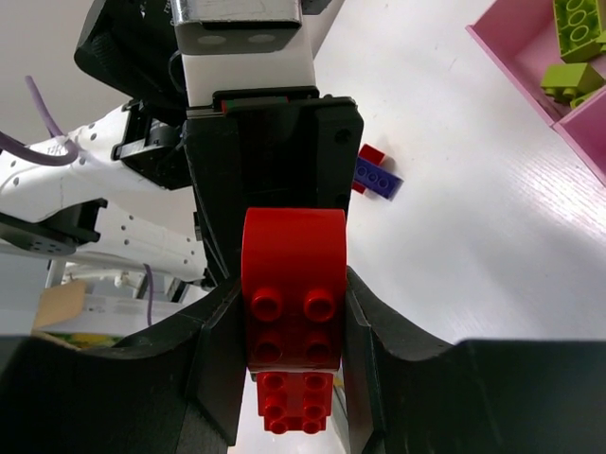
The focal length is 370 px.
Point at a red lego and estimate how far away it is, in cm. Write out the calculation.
Position in the image: (295, 399)
Endpoints: (258, 402), (330, 402)
Span in pixels = 330 - 258 = 72 px
Physical span: about 2.8 cm
Distance from the camera = focal length * physical span / span in pixels = 370 * 2.8 / 72 = 14.4 cm
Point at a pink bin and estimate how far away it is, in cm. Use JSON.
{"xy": [514, 32], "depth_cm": 35.8}
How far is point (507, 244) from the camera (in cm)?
34.7
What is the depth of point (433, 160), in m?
0.445
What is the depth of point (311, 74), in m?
0.172
